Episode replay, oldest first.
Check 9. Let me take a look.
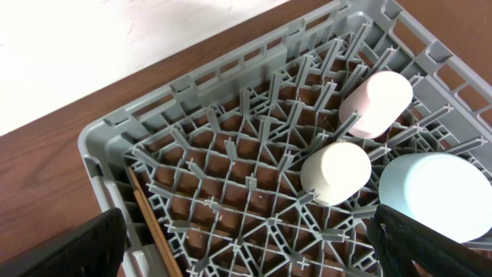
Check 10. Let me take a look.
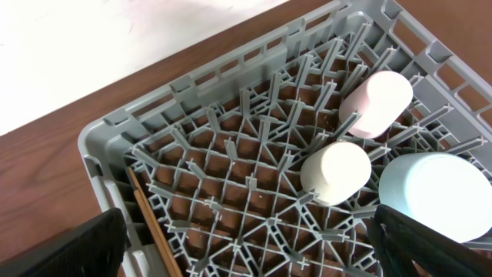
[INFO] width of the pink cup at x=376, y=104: 65 millimeters
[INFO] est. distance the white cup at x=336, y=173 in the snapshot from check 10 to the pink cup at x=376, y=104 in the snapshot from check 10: 108 millimeters
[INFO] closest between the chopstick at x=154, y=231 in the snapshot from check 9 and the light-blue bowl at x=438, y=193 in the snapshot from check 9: the light-blue bowl
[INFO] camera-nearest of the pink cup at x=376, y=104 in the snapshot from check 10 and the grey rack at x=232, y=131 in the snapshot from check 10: the pink cup
